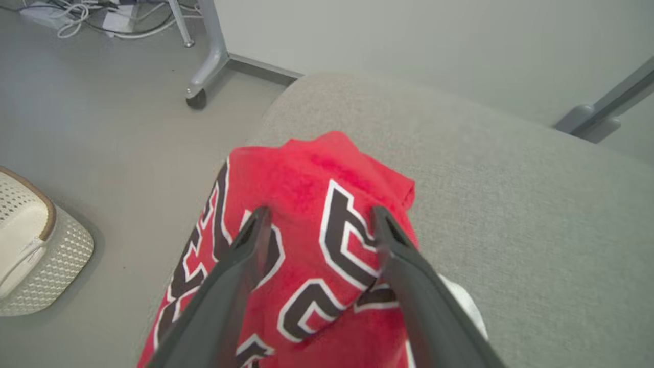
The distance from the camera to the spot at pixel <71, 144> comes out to 0.679 m.
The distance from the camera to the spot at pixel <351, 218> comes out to 0.101 m.
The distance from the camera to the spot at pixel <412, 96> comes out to 0.321 m.
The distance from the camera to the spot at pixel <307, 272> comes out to 0.096 m.
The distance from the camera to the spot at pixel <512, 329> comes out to 0.186 m.
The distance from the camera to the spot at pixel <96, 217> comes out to 0.583 m.
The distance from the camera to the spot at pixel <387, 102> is 0.310 m.
